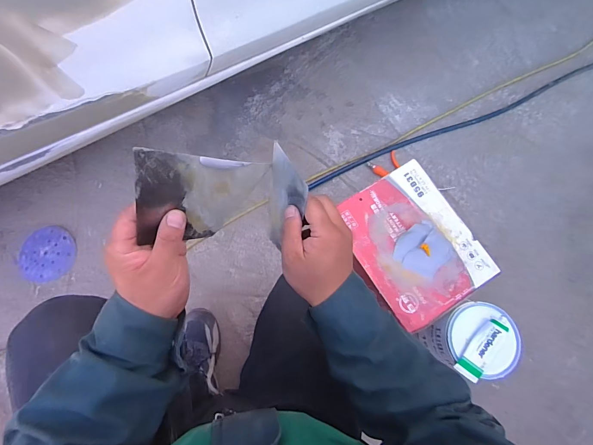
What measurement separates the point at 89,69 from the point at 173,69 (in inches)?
5.56

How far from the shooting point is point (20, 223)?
939 mm

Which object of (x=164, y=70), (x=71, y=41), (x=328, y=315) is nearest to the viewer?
(x=328, y=315)

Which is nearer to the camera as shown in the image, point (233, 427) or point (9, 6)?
point (233, 427)

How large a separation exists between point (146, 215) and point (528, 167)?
1045 mm

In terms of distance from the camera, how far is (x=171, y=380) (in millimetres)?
361

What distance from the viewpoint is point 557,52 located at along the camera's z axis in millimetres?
1097

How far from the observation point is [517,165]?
0.970 metres

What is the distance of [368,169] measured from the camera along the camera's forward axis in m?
0.992

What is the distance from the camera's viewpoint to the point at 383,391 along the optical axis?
0.379 meters

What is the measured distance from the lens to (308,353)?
571 millimetres

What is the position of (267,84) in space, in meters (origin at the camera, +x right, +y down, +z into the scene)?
(-0.091, -0.426, 1.042)

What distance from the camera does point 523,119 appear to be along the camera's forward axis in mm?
1032

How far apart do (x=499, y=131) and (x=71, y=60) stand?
1083 millimetres

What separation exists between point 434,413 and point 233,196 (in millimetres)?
325

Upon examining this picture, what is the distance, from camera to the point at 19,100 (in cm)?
54.6

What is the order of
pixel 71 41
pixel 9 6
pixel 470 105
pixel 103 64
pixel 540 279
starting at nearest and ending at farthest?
1. pixel 9 6
2. pixel 71 41
3. pixel 103 64
4. pixel 540 279
5. pixel 470 105

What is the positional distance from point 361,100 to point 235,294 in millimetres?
687

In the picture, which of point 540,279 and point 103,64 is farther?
point 540,279

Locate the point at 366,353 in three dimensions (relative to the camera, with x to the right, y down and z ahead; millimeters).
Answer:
(76, 143, 370)

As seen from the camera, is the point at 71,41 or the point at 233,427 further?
the point at 71,41

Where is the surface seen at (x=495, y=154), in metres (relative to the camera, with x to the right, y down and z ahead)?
(0.583, -0.200, 0.995)

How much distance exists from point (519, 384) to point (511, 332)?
0.285 m
